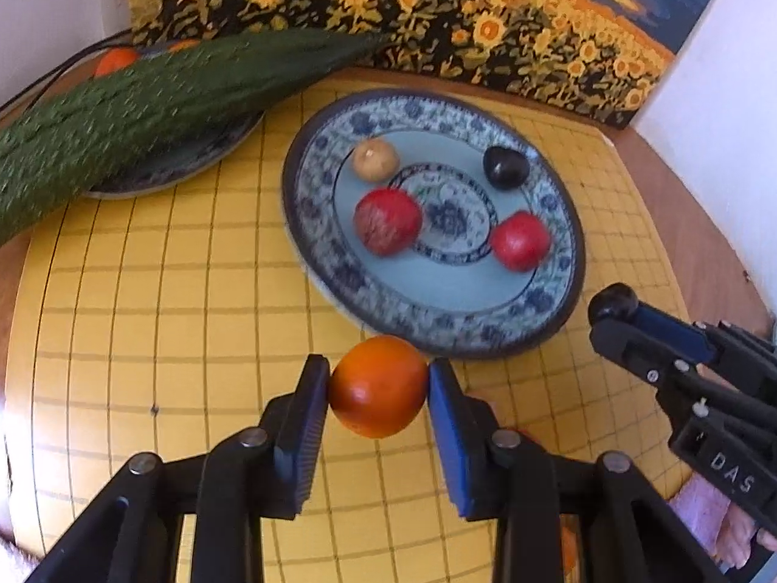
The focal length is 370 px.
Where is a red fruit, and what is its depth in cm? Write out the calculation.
Pixel: (385, 216)
Edges: (369, 192), (406, 248)
Apparent span = sqrt((406 - 369)**2 + (248 - 192)**2) = 67 px
Real span ~ 3.0 cm
Distance from the camera = focal length * real span / apparent span = 370 * 3.0 / 67 = 16.6 cm
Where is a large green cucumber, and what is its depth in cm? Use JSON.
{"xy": [98, 129], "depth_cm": 12.4}
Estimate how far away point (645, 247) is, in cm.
24.8
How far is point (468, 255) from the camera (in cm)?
19.4
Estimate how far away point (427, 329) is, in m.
0.16
